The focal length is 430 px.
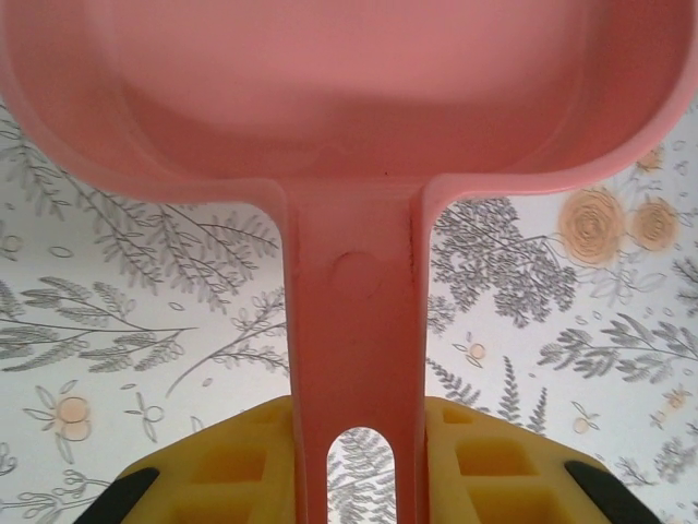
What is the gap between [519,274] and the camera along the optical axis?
21.1cm

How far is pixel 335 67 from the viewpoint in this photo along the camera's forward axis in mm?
109

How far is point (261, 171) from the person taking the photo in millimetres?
106

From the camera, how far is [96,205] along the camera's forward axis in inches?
6.53

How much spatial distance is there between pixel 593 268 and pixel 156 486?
225mm

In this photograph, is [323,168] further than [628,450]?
No

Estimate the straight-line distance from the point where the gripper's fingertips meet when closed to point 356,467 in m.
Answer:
0.113

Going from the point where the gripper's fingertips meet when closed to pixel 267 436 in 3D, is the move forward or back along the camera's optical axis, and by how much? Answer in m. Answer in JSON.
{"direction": "back", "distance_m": 0.019}

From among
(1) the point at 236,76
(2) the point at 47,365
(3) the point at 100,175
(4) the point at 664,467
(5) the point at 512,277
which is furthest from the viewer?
(4) the point at 664,467

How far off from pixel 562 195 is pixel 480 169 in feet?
0.446

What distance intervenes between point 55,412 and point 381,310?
157 mm

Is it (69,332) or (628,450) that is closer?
(69,332)

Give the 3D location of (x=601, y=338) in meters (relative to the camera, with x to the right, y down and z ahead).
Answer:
(0.132, 0.040, 0.223)

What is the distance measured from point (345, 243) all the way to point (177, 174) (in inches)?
2.10

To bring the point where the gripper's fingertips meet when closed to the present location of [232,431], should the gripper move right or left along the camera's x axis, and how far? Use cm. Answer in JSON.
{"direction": "left", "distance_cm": 2.4}

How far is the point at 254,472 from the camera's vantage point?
6.8cm

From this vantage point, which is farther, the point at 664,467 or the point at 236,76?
the point at 664,467

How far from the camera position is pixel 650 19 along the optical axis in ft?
0.295

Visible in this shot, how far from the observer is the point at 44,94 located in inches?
3.16

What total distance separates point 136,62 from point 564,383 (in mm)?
227

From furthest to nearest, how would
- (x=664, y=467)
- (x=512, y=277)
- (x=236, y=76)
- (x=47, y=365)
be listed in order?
(x=664, y=467) → (x=512, y=277) → (x=47, y=365) → (x=236, y=76)

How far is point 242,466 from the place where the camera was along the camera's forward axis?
0.071 metres

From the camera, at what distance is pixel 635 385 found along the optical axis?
228 mm

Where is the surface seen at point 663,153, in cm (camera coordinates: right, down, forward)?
(17.3, -6.1, 23.3)

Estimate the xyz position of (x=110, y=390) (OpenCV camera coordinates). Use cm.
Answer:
(-9.6, 5.1, 16.7)

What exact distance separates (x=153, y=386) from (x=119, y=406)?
0.047ft

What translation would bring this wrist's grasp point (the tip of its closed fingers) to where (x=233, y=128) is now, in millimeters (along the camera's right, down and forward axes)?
(-32, -68, 13)
